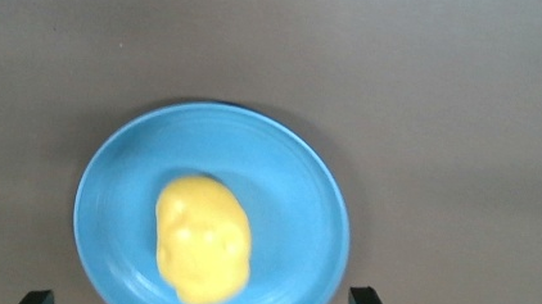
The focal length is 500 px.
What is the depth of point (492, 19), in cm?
32.0
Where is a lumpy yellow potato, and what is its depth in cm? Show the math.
Position in the image: (204, 241)
Opposite edges: (158, 242), (250, 240)
Apparent size = sqrt((250 - 158)^2 + (242 - 240)^2) = 92 px
Physical size: about 6.2 cm
Depth = focal length * physical size / apparent size = 500 * 6.2 / 92 = 33.7 cm
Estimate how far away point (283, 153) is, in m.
0.345
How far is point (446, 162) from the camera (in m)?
0.348
